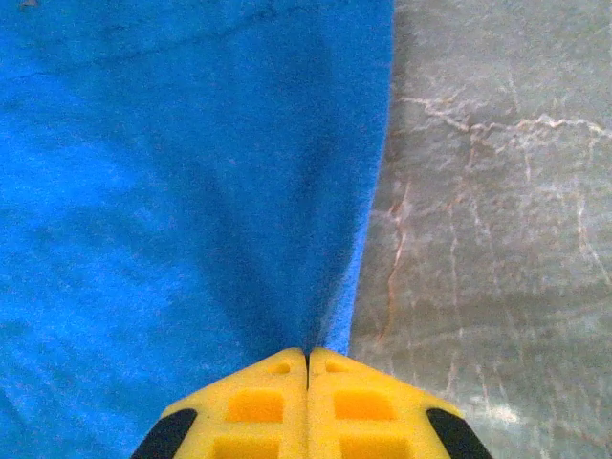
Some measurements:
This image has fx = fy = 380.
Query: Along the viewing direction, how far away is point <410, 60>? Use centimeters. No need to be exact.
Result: 9 cm
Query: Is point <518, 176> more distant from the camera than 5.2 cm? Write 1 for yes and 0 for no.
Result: 1
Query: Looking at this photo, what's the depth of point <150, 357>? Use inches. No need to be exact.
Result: 5 in
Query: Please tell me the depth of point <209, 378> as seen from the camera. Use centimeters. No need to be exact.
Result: 11 cm
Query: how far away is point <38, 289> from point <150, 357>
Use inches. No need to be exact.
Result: 2 in
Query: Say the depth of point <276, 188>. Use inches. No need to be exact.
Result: 4 in
